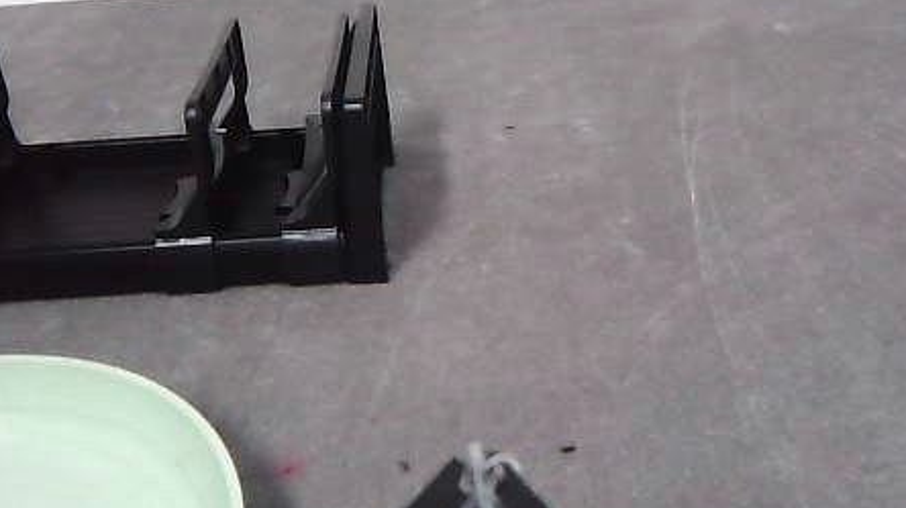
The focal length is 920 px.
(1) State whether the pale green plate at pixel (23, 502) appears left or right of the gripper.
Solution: Left.
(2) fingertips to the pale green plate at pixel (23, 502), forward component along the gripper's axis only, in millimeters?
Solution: 129 millimeters.
